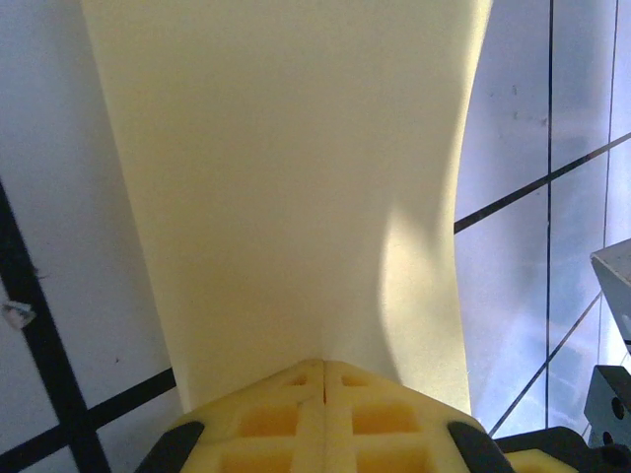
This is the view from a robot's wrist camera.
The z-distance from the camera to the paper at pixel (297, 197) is 83 millimetres.
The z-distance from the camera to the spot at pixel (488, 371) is 161 millimetres.
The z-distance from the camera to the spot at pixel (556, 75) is 174 millimetres.
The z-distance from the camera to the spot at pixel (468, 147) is 131 millimetres.
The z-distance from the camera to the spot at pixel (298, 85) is 80 millimetres.
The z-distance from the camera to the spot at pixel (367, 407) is 71 millimetres.
